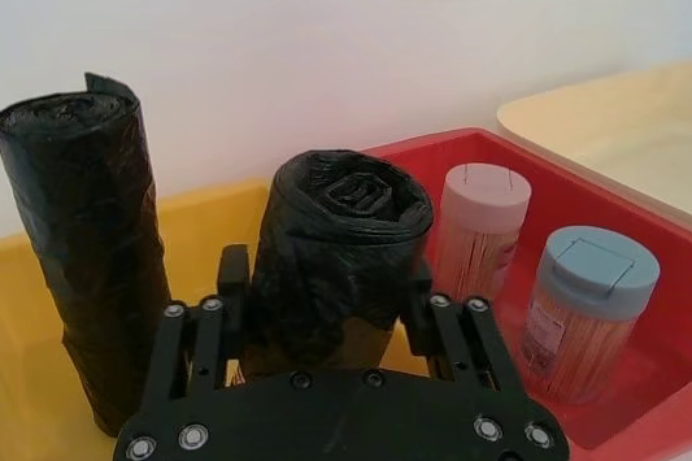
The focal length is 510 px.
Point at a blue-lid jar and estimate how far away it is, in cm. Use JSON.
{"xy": [590, 308], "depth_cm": 23.3}
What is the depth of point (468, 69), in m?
0.481
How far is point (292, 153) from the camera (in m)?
0.432
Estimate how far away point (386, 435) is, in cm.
10.1
